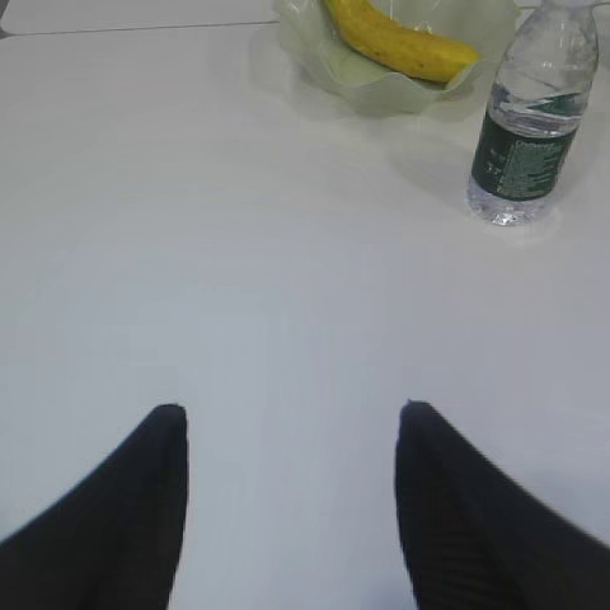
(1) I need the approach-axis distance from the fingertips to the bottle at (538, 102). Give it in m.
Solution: 0.299
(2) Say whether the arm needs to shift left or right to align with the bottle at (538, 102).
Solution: right
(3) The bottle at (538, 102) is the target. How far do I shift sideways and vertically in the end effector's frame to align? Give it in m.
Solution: right: 0.153 / up: 0.038
